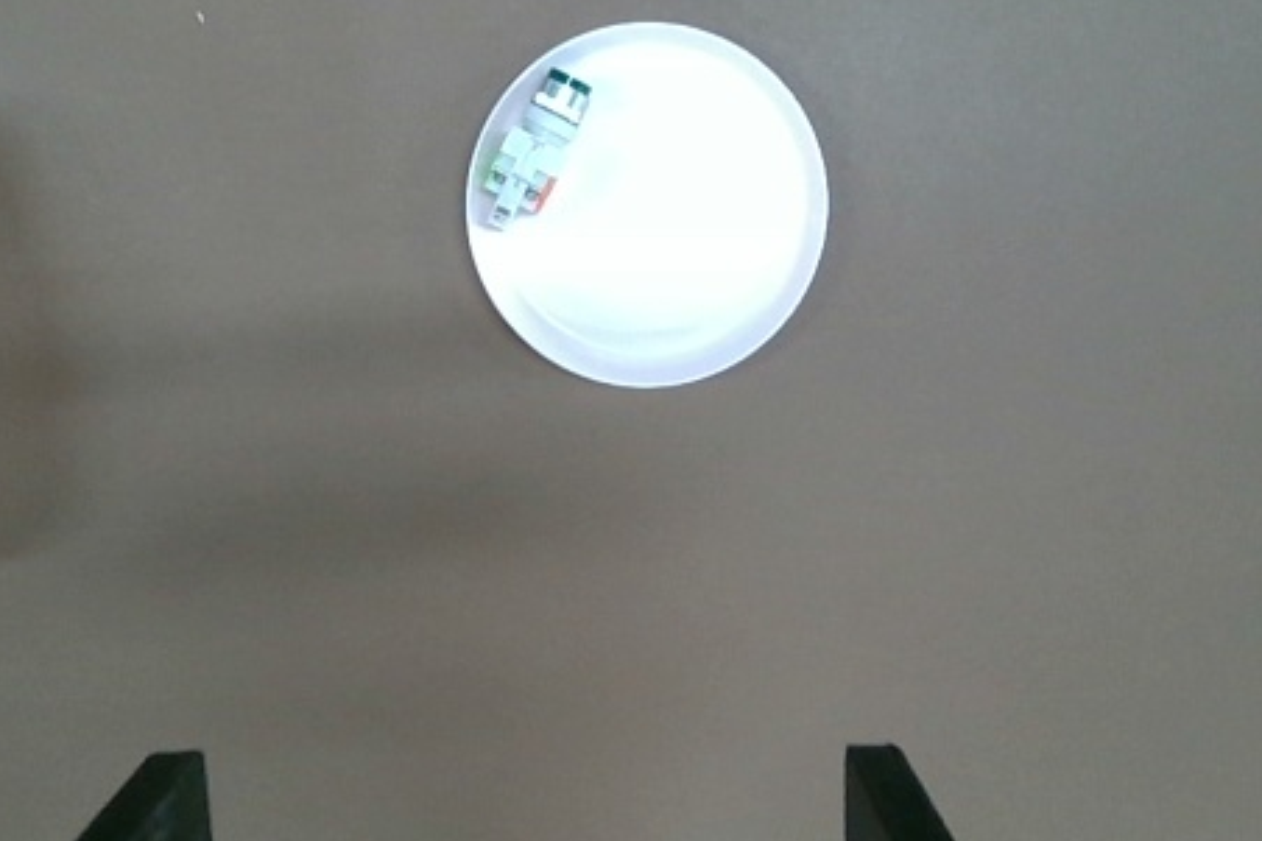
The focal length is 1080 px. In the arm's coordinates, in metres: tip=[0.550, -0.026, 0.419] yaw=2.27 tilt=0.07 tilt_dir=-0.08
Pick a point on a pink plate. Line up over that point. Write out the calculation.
Pink plate: at (677, 261)
Where the gripper would land: (609, 359)
Gap right in the image ≈ 0.036 m
Gap up in the image ≈ 0.051 m
Image right, in the arm's axes = (cos(yaw), sin(yaw)) = (cos(2.27), sin(2.27)) = (-0.644, 0.765)
Image up, in the arm's axes = (-sin(yaw), cos(yaw)) = (-0.765, -0.644)
Move = gap right × image right + gap up × image up = 0.036 × (-0.644, 0.765) + 0.051 × (-0.765, -0.644) = (-0.062, -0.005) m
Target = tip + move = (0.550, -0.026) + (-0.062, -0.005) = (0.488, -0.031) m
Distance to move = √((-0.062)² + (-0.005)²) = 0.062 m
Lined up already (within 0.02 m)? 0.062 ≥ 0.02, so no
